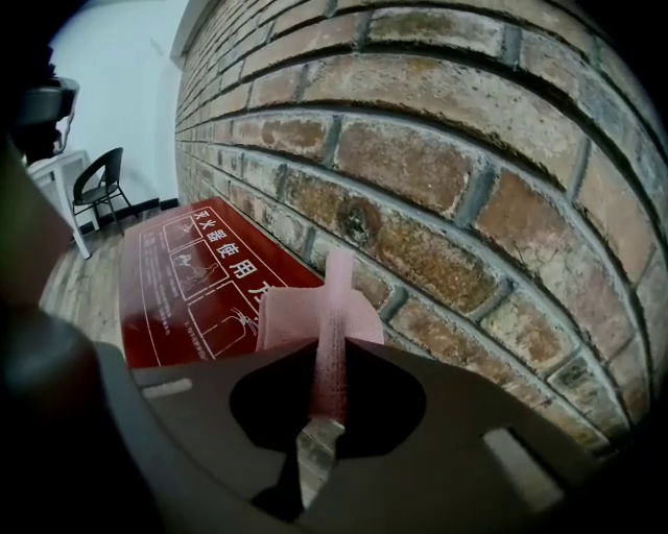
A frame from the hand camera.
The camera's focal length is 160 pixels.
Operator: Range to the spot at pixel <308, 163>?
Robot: 14.5 cm
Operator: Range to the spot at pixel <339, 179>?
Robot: 13.3 cm
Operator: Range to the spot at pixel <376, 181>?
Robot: 11.5 cm
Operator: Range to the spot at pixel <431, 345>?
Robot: 13.2 cm
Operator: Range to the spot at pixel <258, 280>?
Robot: 14.4 cm
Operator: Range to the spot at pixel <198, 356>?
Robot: 8.1 cm
